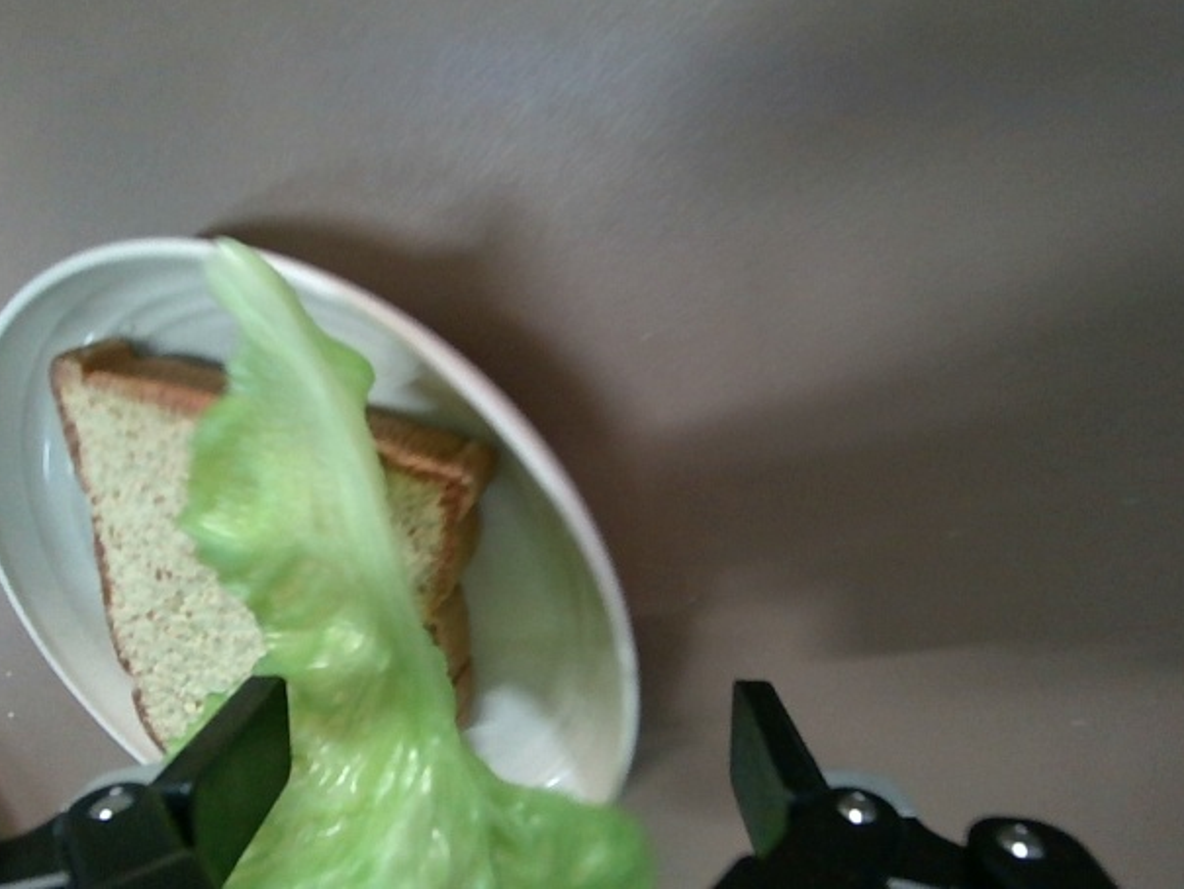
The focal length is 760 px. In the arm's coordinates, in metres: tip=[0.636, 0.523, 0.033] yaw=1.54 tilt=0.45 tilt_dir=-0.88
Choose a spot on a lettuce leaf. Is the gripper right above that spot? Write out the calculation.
Lettuce leaf: at (392, 801)
Where the gripper would land: (518, 698)
Error right in the picture ≈ -0.015 m
Error up in the picture ≈ -0.004 m
Picture right, in the arm's axes = (cos(yaw), sin(yaw)) = (cos(1.54), sin(1.54)) = (0.031, 1.000)
Picture up, in the arm's axes = (-sin(yaw), cos(yaw)) = (-1.000, 0.031)
Move = error right * picture right + error up * picture up = -0.015 * (0.031, 1.000) + (-0.004) * (-1.000, 0.031) = (0.004, -0.015) m
Goal = tip + move = (0.636, 0.523) + (0.004, -0.015) = (0.640, 0.508) m
Distance to move = sqrt(0.004^2 + (-0.015)^2) = 0.016 m
Lined up (within 0.02 m)? 0.016 < 0.02, so yes
